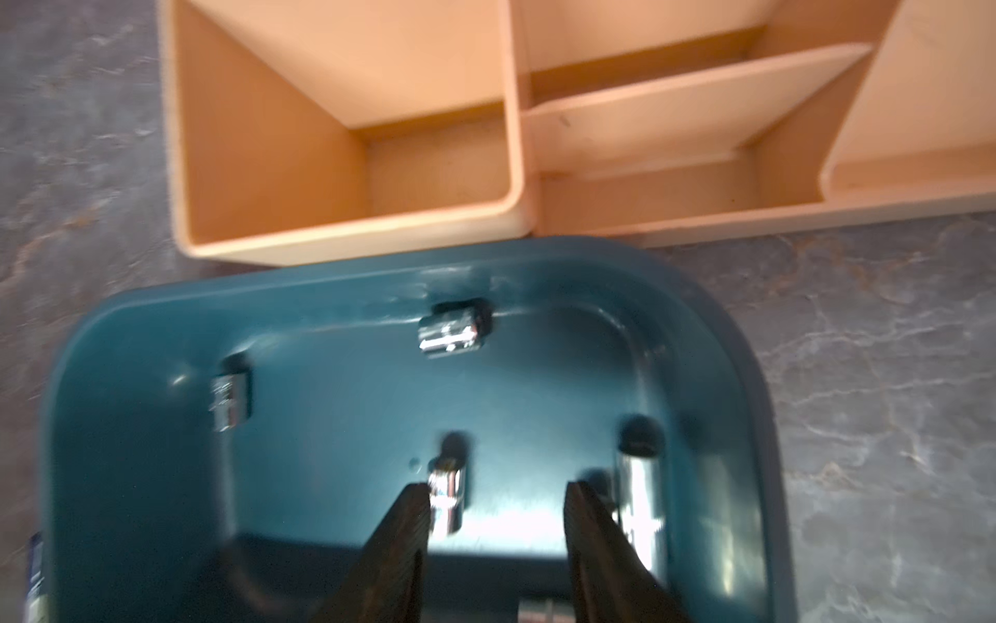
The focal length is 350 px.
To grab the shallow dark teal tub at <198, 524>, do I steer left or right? left
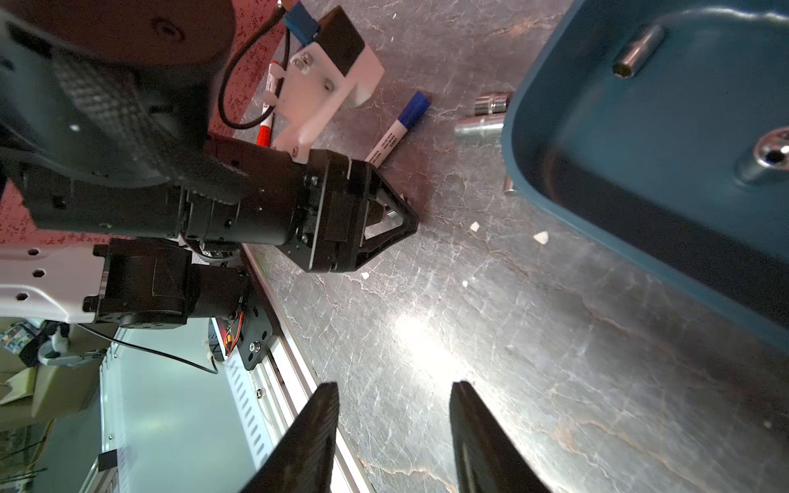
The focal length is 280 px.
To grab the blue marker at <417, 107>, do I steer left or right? right
